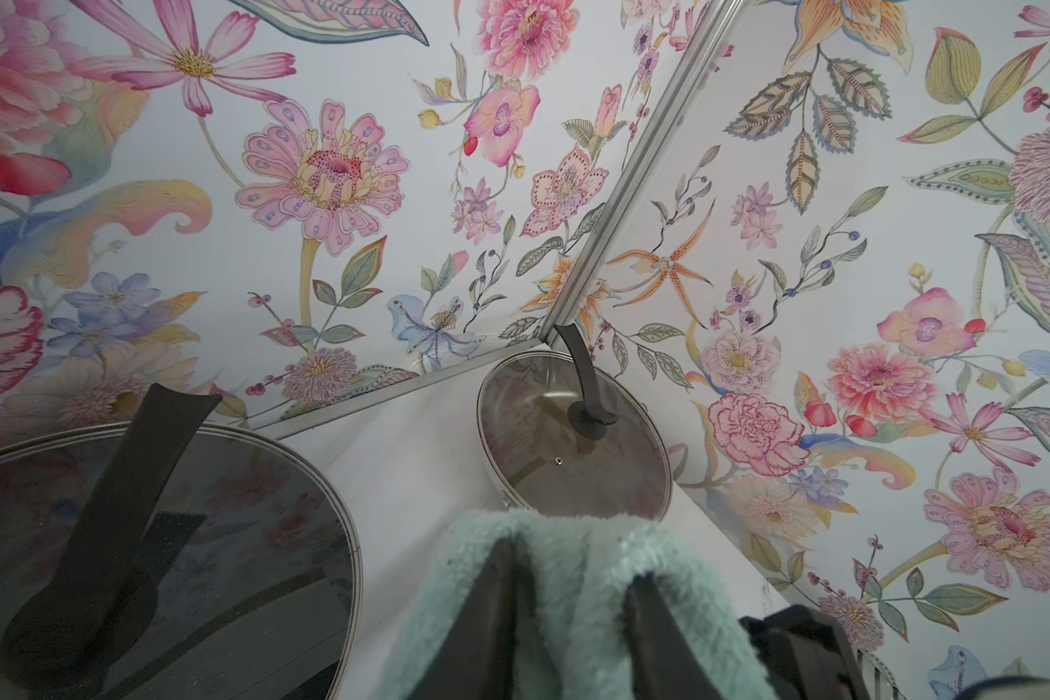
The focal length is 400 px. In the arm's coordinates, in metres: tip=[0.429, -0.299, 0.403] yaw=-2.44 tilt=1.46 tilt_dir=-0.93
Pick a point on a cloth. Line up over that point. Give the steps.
Cloth: at (573, 606)
Where the gripper would land: (565, 562)
Offset right in the picture ~ 0.001 m
Offset up in the picture ~ -0.010 m
Picture right, in the arm's axes = (cos(yaw), sin(yaw)) = (cos(-2.44), sin(-2.44)) = (-0.764, -0.645)
Picture up, in the arm's axes = (-sin(yaw), cos(yaw)) = (0.645, -0.764)
Move = offset right * picture right + offset up * picture up = 0.001 * (-0.764, -0.645) + (-0.010) * (0.645, -0.764) = (-0.007, 0.007) m
Target = tip + move = (0.429, -0.299) + (-0.007, 0.007) = (0.422, -0.292) m
Length of the move = sqrt((-0.007)**2 + 0.007**2) = 0.010 m
Lined up to begin with (within 0.02 m)? 0.010 < 0.02, so yes
